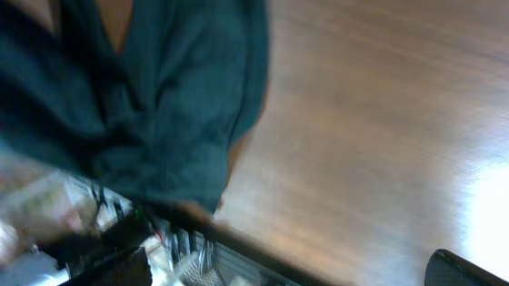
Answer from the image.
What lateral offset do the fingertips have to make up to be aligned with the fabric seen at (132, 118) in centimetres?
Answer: left: 21.2 centimetres
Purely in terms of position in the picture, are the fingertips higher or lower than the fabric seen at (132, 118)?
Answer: lower
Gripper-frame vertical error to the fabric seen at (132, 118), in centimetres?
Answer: down: 4.8 centimetres
